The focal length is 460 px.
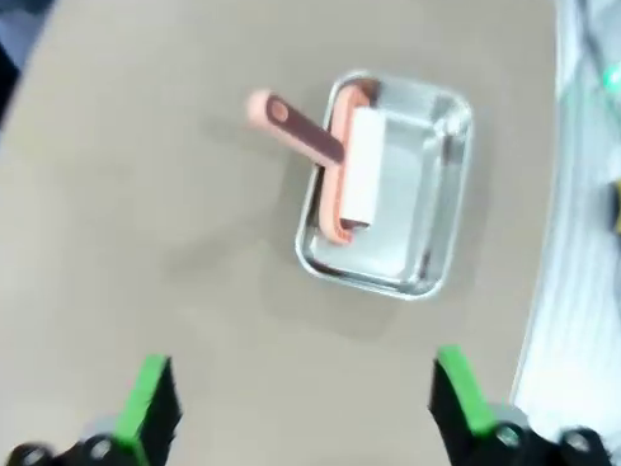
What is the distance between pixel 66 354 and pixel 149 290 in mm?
114

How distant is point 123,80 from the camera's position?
43.7cm

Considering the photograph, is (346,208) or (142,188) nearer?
(346,208)

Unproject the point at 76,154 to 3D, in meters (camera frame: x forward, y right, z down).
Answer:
(0.427, -0.239, -0.081)

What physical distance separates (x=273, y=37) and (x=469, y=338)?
35.9 cm

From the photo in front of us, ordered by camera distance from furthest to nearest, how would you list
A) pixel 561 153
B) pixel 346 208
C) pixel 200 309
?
pixel 561 153
pixel 200 309
pixel 346 208

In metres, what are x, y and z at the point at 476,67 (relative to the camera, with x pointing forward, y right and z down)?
(0.448, 0.178, -0.175)

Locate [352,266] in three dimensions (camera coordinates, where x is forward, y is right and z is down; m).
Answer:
(0.420, 0.038, 0.030)

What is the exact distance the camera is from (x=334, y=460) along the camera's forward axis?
404mm

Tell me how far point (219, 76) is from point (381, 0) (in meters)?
0.196

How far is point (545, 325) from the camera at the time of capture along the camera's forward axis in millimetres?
563

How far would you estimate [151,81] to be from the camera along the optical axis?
43.8cm

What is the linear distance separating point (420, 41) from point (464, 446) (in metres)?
0.437

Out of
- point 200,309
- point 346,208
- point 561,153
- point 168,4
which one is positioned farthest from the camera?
point 561,153

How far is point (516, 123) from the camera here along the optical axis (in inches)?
17.40

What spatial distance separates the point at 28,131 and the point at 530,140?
537 millimetres

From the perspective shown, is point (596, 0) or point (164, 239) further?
point (596, 0)

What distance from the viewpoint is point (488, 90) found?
0.445 metres

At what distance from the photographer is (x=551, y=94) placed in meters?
0.447

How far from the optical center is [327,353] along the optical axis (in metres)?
0.414

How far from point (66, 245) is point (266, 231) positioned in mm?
203

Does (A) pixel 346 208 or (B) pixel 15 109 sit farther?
(B) pixel 15 109

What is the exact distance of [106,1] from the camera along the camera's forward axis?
44.9cm
